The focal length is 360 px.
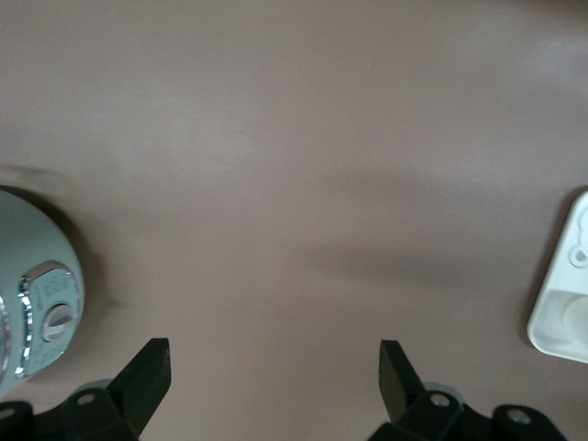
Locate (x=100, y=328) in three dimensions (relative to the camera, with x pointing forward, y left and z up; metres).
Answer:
(0.472, 0.262, -0.139)

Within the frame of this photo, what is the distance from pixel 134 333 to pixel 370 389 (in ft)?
1.071

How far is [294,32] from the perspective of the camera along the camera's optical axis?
0.409 m

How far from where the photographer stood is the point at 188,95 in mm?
422

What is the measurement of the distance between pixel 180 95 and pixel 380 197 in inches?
10.67

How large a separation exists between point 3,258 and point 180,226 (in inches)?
6.94

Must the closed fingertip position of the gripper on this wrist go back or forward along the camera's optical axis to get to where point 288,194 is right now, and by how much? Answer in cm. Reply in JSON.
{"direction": "forward", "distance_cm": 27.5}

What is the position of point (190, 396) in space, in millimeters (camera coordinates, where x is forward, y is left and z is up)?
(487, 146, -237)

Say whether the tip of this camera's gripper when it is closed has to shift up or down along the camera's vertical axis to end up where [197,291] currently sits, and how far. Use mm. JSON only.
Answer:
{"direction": "down", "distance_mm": 25}

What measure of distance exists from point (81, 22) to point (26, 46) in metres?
0.072

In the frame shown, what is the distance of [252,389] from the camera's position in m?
0.483

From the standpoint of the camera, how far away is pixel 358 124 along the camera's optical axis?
0.425 m

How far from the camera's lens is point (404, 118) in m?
0.423

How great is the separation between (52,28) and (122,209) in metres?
0.222

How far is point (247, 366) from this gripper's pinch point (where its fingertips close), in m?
0.344

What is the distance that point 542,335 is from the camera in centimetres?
45.9

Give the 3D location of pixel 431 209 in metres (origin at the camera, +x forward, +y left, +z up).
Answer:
(0.441, -0.167, 0.018)

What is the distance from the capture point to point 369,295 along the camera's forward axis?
46.0cm

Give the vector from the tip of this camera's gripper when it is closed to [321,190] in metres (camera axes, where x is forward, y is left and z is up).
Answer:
(0.274, -0.040, 0.104)

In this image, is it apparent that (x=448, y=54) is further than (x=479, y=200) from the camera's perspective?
No

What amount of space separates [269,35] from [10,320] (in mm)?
398

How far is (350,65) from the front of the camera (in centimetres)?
41.4

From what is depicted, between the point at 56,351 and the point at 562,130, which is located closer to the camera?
the point at 56,351

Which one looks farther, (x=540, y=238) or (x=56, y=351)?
(x=540, y=238)

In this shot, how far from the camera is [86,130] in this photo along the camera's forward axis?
43.0 cm
